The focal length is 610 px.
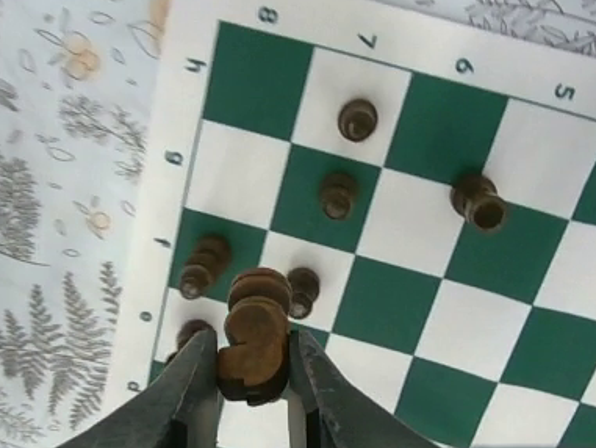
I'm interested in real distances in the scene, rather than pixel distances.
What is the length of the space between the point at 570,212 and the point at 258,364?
0.521 ft

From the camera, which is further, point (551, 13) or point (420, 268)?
point (420, 268)

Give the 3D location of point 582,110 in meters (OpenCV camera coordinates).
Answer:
(0.103, -0.041, 0.233)

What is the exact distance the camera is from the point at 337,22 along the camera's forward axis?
231mm

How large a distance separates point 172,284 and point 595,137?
0.579 feet

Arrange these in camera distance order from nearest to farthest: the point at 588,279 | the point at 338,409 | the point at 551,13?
the point at 338,409
the point at 551,13
the point at 588,279

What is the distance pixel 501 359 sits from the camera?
0.859 feet

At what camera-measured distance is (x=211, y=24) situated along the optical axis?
234 millimetres

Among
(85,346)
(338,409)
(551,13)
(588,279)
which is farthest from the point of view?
(85,346)

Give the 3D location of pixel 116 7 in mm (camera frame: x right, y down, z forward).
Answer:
(-70, -83, 236)

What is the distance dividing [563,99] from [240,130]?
12.0 cm

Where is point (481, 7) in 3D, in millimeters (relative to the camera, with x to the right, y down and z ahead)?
(65, -77, 228)

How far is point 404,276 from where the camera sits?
0.839ft

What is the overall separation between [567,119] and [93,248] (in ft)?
0.646

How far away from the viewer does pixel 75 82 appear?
0.245 meters

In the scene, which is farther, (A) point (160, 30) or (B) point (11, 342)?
(B) point (11, 342)

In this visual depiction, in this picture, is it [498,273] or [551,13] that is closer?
[551,13]

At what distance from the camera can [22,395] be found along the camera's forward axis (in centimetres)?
28.7

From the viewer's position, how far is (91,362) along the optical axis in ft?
0.917

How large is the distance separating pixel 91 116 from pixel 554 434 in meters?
0.241

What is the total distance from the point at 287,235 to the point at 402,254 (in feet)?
0.157

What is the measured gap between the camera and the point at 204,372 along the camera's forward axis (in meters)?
0.125

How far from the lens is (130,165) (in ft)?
0.828
